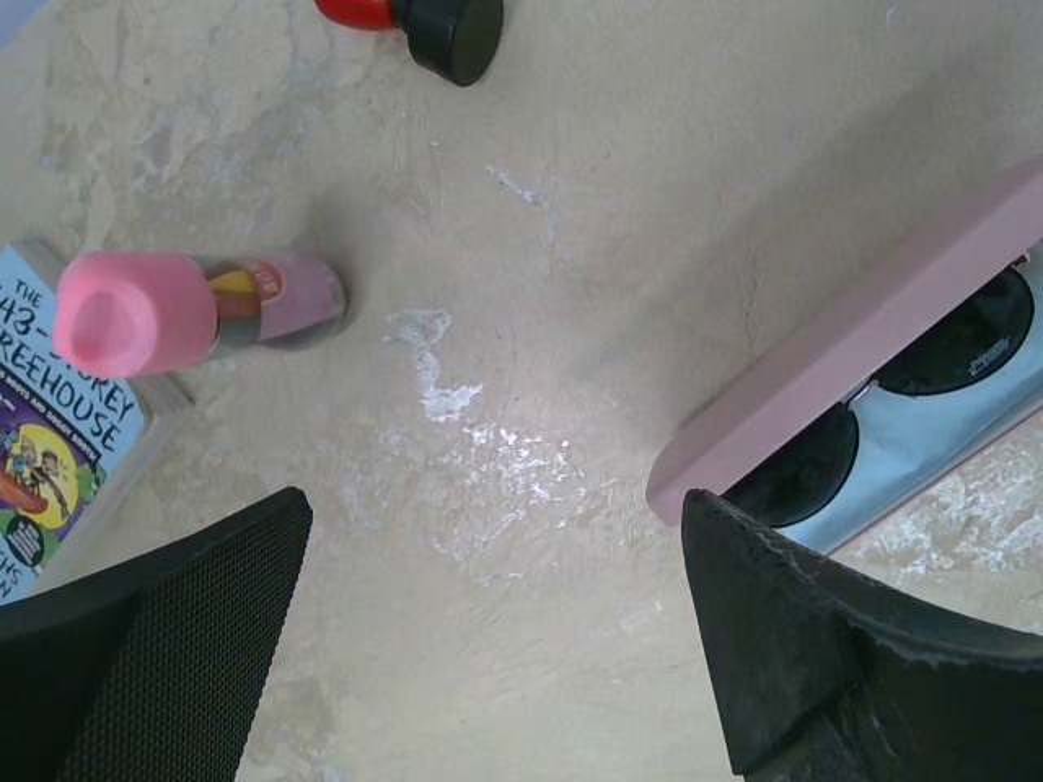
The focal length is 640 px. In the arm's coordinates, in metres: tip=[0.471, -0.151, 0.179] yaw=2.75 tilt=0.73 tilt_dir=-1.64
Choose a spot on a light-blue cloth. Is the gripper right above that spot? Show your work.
Light-blue cloth: at (910, 435)
Spot straight below the gripper: (597, 404)
Error right in the picture ≈ 0.132 m
Error up in the picture ≈ -0.007 m
Picture right, in the arm's axes = (cos(yaw), sin(yaw)) = (cos(2.75), sin(2.75)) = (-0.924, 0.382)
Picture up, in the arm's axes = (-sin(yaw), cos(yaw)) = (-0.382, -0.924)
Move = error right × picture right + error up × picture up = 0.132 × (-0.924, 0.382) + (-0.007) × (-0.382, -0.924) = (-0.119, 0.057) m
Goal = tip + move = (0.471, -0.151) + (-0.119, 0.057) = (0.352, -0.094) m
Length of the move = √((-0.119)² + 0.057²) = 0.132 m
Lined up (within 0.02 m)? 0.132 ≥ 0.02, so no
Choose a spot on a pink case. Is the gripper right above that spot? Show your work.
Pink case: at (972, 240)
Spot straight below the gripper: (597, 404)
Error right in the picture ≈ 0.116 m
Error up in the picture ≈ 0.064 m
Picture right, in the arm's axes = (cos(yaw), sin(yaw)) = (cos(2.75), sin(2.75)) = (-0.924, 0.382)
Picture up, in the arm's axes = (-sin(yaw), cos(yaw)) = (-0.382, -0.924)
Move = error right × picture right + error up × picture up = 0.116 × (-0.924, 0.382) + 0.064 × (-0.382, -0.924) = (-0.132, -0.015) m
Goal = tip + move = (0.471, -0.151) + (-0.132, -0.015) = (0.339, -0.166) m
Length of the move = √((-0.132)² + (-0.015)²) = 0.133 m
Lined up (within 0.02 m)? 0.133 ≥ 0.02, so no
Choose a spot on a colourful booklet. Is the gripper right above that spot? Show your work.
Colourful booklet: at (74, 427)
Spot straight below the gripper: (597, 404)
Error right in the picture ≈ -0.289 m
Error up in the picture ≈ -0.023 m
Picture right, in the arm's axes = (cos(yaw), sin(yaw)) = (cos(2.75), sin(2.75)) = (-0.924, 0.382)
Picture up, in the arm's axes = (-sin(yaw), cos(yaw)) = (-0.382, -0.924)
Move = error right × picture right + error up × picture up = -0.289 × (-0.924, 0.382) + (-0.023) × (-0.382, -0.924) = (0.276, -0.089) m
Goal = tip + move = (0.471, -0.151) + (0.276, -0.089) = (0.747, -0.240) m
Length of the move = √(0.276² + (-0.089)²) = 0.290 m
Lined up (within 0.02 m)? 0.290 ≥ 0.02, so no
